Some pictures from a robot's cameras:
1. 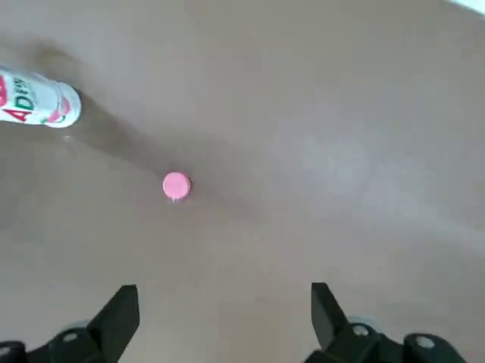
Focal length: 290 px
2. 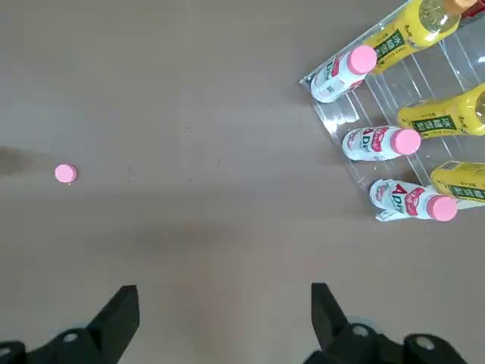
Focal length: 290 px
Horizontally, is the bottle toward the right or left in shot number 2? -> Right.
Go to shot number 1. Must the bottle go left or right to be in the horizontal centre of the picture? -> Right.
